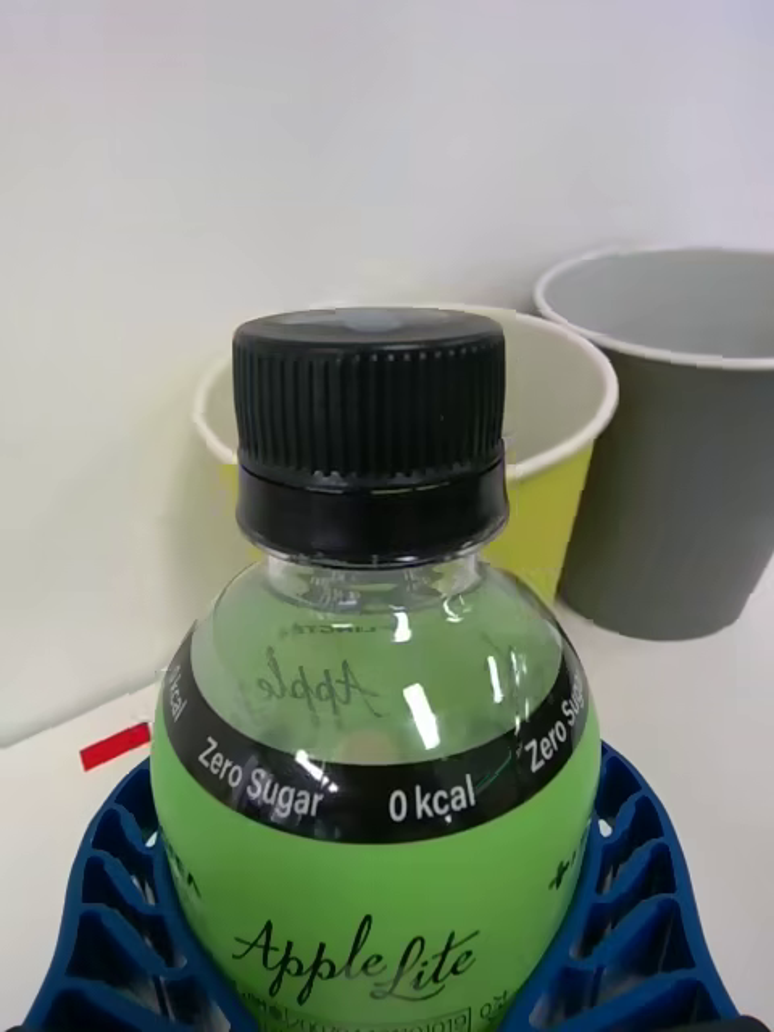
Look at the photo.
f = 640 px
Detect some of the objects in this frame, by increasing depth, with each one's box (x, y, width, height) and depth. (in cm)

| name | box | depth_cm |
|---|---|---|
| yellow paper cup | [192, 303, 426, 300] | 34.9 |
| gray paper cup | [535, 248, 239, 392] | 39.5 |

